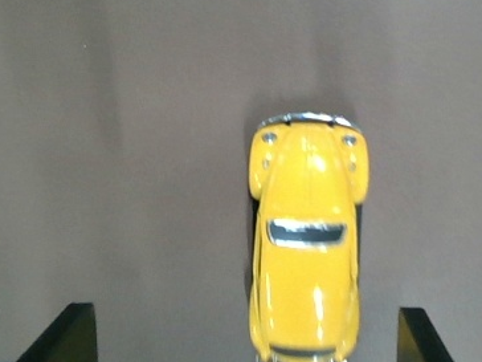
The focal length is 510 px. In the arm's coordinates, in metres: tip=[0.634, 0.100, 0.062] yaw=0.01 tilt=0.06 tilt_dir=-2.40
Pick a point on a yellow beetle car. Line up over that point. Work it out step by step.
Yellow beetle car: pixel (310, 167)
Going straight down, the gripper lands at: (258, 279)
Gap right in the image: about 0.019 m
Gap up in the image: about 0.041 m
Image right, in the arm's axes = (cos(yaw), sin(yaw)) = (cos(0.01), sin(0.01)) = (1.000, 0.010)
Image up, in the arm's axes = (-sin(yaw), cos(yaw)) = (-0.010, 1.000)
Move = gap right * image right + gap up * image up = 0.019 * (1.000, 0.010) + 0.041 * (-0.010, 1.000) = (0.019, 0.041) m
New position = tip + move = (0.634, 0.100) + (0.019, 0.041) = (0.653, 0.141) m
Distance to move = sqrt(0.019^2 + 0.041^2) = 0.045 m
Lined up before the move (within 0.02 m)? 0.045 >= 0.02, so no
